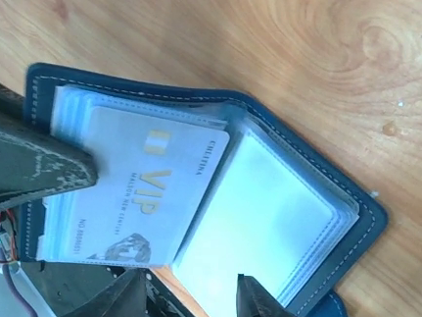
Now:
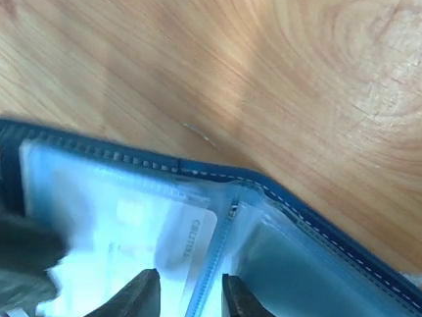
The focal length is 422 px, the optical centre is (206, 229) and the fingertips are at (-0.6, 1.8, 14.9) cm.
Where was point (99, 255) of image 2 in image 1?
[121, 186]
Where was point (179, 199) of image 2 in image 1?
[197, 124]
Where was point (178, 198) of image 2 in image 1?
[196, 123]
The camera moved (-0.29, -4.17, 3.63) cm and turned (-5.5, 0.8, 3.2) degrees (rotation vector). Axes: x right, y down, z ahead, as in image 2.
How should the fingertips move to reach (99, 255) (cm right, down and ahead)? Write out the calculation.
Match in image 1: (121, 186)
Lens distortion: small
With the camera's turn undone = (121, 186) rotated by (5.5, -0.8, -3.2) degrees = (110, 149)
Parallax in y = 149 - 255 = -106 px
Pixels from centre = 149 - 229 = -80 px
Depth = (focal length * move down - pixels from centre * move ahead) / parallax = (422 * (-4.17) - (-80) * 3.63) / (-106) = (-1759.74 - (-290.4)) / (-106) = -1469.34 / (-106) = 13.9 cm
Right of the camera = (x - centre x) * depth / focal length = (99 - 206) * 13.9 / 422 = -3.5 cm
Down from the camera = (y - centre y) * depth / focal length = (255 - 229) * 13.9 / 422 = 0.9 cm
From the fingertips = (right, down, depth) - fingertips = (-3.5, 0.9, 13.9) - (-0.6, 1.8, 14.9) = (-2.9, -0.9, -1.0) cm
Between the fingers? maybe
